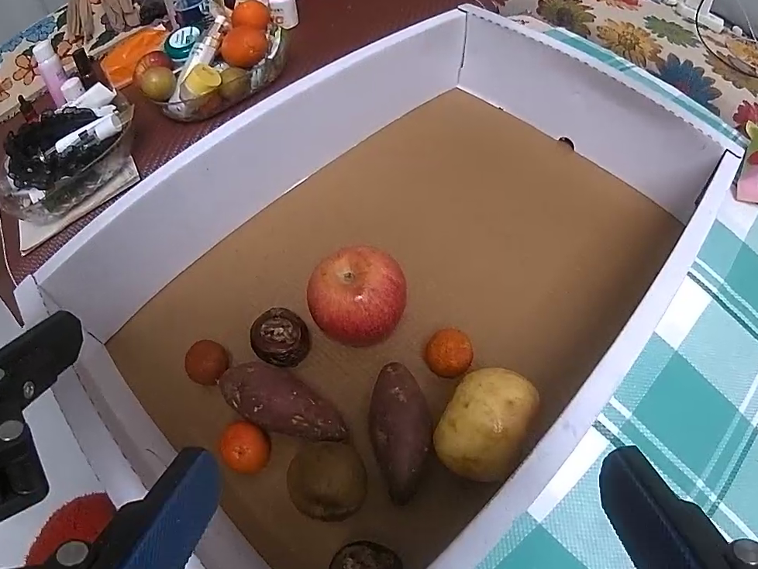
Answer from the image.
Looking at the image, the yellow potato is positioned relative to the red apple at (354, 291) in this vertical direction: down.
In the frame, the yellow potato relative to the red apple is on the right.
